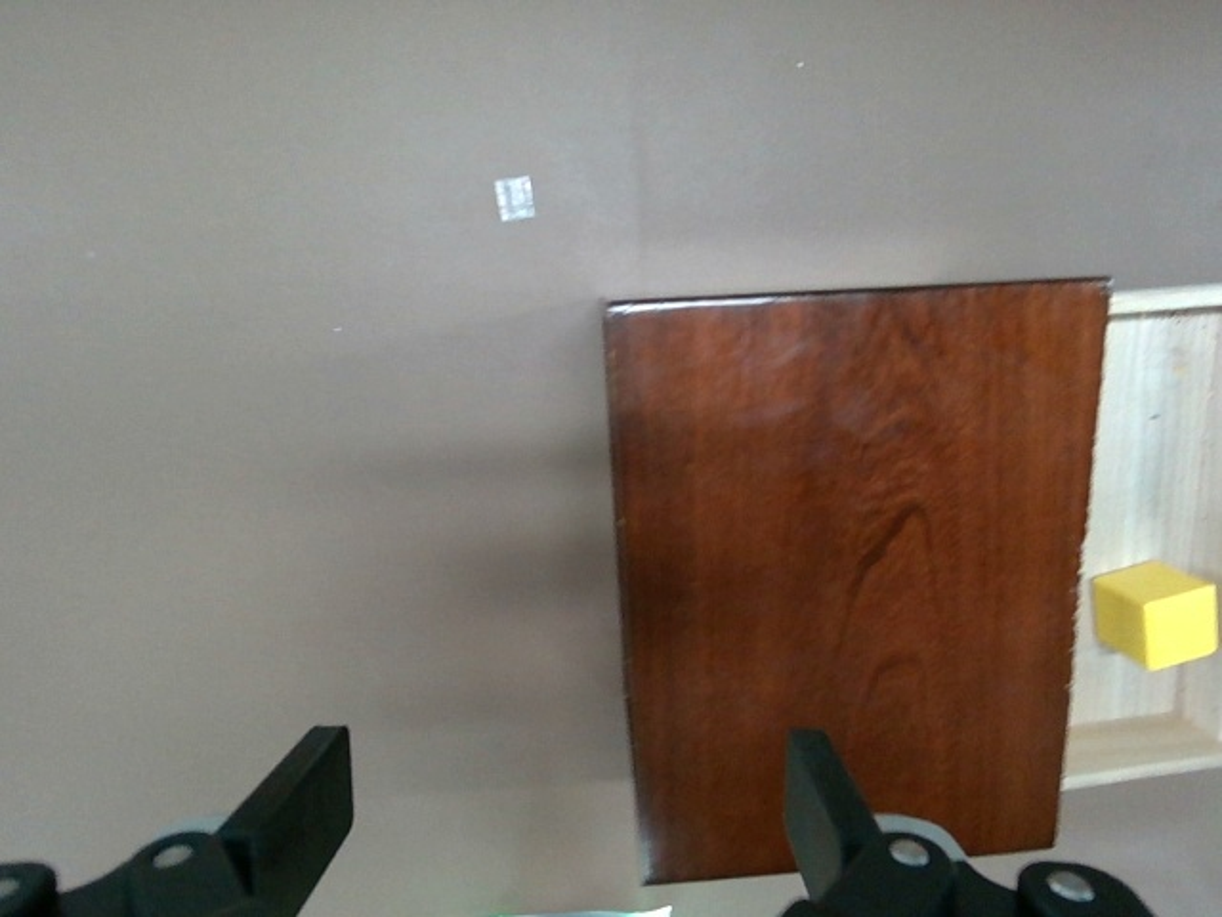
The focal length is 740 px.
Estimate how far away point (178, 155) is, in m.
0.525
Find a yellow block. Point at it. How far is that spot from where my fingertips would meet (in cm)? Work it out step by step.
Where the fingertips would meet: at (570, 746), depth ≈ 16.4 cm
Yellow block: at (1156, 612), depth ≈ 47.2 cm
Ahead = object depth - fingertip depth = 47.2 - 16.4 = 30.8 cm
Right of the fingertips ≈ 35.7 cm
Down from the fingertips ≈ 3.1 cm
Total distance = √(ahead² + right² + down²) = √(30.8² + 35.7² + 3.1²) = 47.3 cm
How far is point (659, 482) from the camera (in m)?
0.381
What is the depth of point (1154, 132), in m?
0.552
